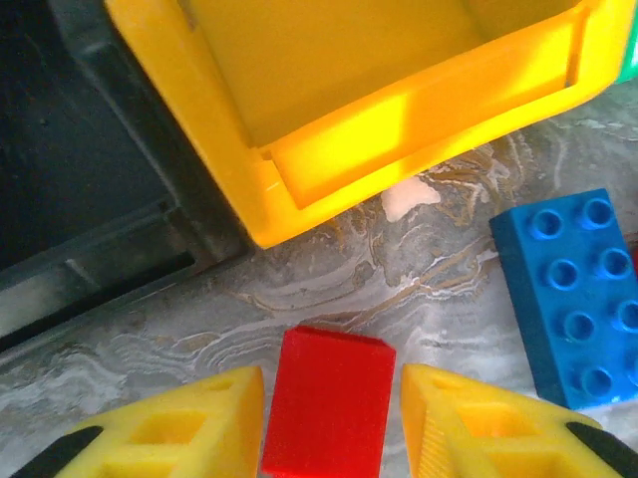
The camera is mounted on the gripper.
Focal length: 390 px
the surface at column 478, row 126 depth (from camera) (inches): 4.4
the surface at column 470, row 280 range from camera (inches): 5.5
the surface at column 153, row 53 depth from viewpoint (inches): 3.0
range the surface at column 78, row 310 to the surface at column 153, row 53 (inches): 3.0
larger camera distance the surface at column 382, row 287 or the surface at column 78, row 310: surface at column 382, row 287
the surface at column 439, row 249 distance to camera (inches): 5.6
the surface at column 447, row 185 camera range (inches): 5.8
